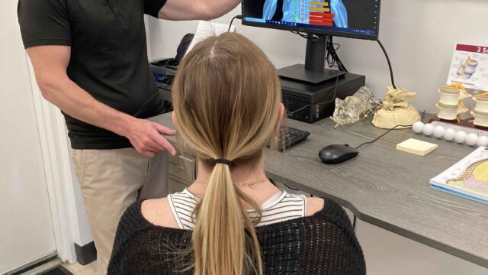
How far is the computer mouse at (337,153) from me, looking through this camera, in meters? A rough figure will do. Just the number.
1.76
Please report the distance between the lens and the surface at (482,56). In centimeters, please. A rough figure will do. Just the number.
199
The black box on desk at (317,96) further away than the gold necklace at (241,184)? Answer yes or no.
yes
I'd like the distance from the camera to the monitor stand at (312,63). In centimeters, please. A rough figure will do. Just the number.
223
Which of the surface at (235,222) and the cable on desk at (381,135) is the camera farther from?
cable on desk at (381,135)
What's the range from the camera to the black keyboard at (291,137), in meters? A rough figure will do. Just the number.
1.89
